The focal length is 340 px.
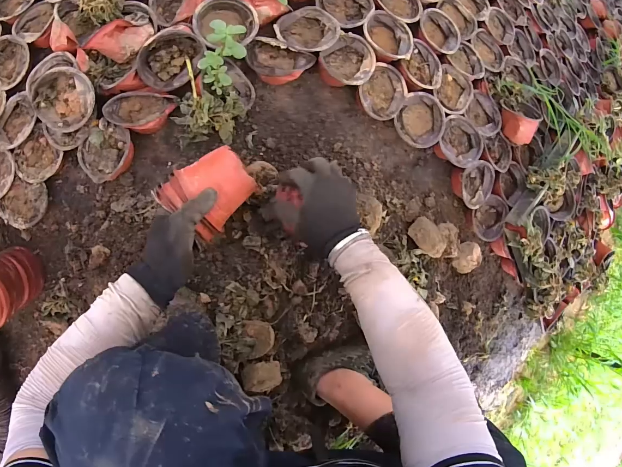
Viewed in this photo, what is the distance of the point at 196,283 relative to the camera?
19.60 inches

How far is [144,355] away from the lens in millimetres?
183

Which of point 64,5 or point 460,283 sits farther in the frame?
point 460,283

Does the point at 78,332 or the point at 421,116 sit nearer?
the point at 78,332

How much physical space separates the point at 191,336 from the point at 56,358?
147mm

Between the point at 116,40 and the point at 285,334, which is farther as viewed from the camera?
the point at 285,334

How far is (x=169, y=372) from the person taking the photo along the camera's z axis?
18.1 centimetres

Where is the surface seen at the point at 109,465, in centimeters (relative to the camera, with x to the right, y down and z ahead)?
(-10.2, 11.9, 12.0)

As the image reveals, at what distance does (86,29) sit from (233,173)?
1.256ft

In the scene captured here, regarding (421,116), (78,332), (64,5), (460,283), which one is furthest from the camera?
(460,283)

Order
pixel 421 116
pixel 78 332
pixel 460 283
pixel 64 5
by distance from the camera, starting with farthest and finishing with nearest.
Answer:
pixel 460 283, pixel 421 116, pixel 64 5, pixel 78 332

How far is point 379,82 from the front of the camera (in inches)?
21.57

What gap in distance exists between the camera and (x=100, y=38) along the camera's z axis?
0.348 metres

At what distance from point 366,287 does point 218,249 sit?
9.96 inches

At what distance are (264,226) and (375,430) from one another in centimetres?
39.1

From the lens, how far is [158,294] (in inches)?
12.77

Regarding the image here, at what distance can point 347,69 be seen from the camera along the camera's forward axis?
528mm

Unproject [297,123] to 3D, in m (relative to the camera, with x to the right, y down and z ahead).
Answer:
(-0.021, -0.188, 0.551)

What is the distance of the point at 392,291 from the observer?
0.364 m

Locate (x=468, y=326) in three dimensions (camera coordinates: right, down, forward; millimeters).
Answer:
(351, 194, 663)

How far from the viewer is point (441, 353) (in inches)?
12.26

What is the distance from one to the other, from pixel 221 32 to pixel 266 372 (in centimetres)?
52.8

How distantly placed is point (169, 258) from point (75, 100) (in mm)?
296
